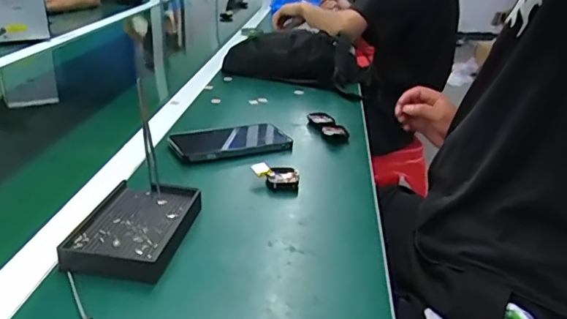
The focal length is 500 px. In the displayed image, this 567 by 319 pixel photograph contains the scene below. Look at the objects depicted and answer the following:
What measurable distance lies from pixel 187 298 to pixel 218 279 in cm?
3.3

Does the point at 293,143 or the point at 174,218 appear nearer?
the point at 174,218

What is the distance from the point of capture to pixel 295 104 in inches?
35.09

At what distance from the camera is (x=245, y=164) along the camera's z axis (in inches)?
25.60

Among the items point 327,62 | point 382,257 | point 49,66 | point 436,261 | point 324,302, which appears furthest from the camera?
point 49,66

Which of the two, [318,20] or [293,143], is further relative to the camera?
[318,20]

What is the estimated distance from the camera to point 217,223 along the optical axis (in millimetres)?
524

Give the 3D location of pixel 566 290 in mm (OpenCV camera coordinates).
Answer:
(314, 145, 559)

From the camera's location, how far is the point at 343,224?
20.65 inches

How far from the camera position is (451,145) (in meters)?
0.676

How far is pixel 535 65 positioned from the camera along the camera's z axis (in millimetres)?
450

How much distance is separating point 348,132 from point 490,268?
0.277 meters

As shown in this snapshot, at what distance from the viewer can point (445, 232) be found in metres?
0.690

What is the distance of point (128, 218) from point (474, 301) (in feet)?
1.336

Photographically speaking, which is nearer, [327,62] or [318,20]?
[327,62]

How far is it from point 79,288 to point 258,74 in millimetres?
677

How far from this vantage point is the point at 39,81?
4.185 ft

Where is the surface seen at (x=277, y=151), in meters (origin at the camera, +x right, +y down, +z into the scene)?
(-0.009, -0.011, 0.693)

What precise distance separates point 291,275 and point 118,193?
0.692 ft

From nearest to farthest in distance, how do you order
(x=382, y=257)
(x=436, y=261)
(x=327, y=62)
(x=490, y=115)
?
(x=382, y=257) < (x=490, y=115) < (x=436, y=261) < (x=327, y=62)

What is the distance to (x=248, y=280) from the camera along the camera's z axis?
0.437 m

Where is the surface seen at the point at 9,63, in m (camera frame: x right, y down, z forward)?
(-0.665, -0.233, 1.226)

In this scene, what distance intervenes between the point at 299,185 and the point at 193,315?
0.246 m
